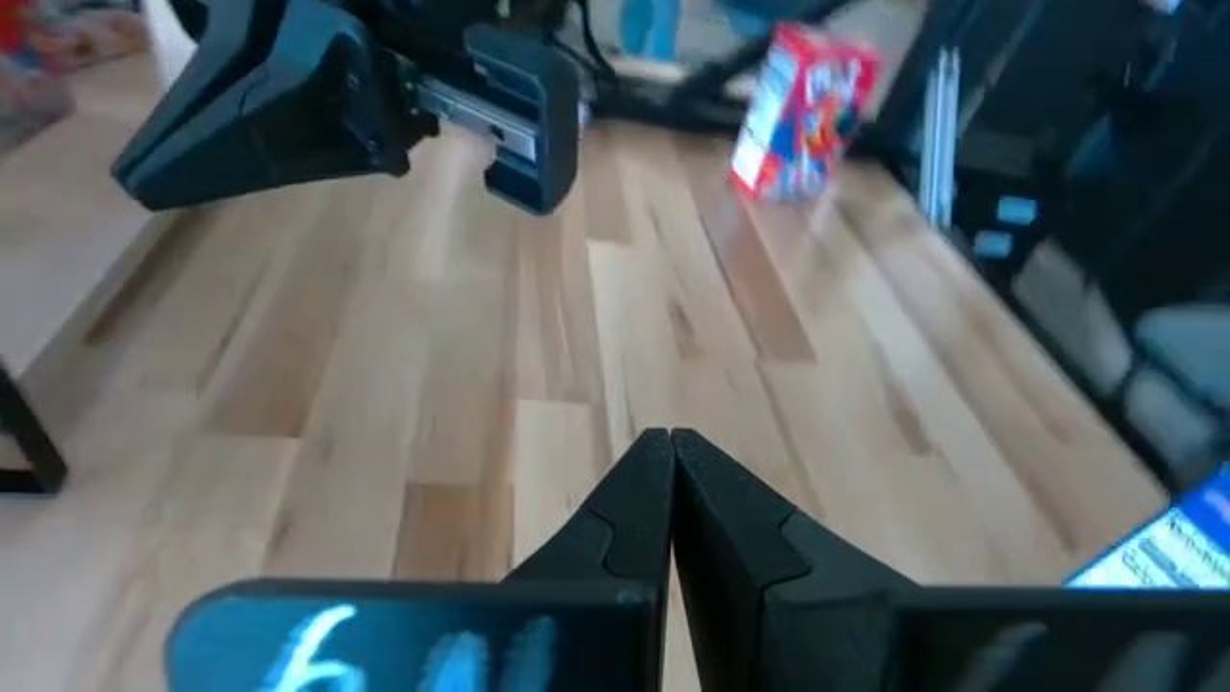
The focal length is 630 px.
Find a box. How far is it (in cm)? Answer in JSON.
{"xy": [817, 74], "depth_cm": 44.2}
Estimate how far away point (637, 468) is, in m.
0.086
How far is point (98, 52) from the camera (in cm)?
34.9
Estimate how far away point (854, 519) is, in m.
0.285
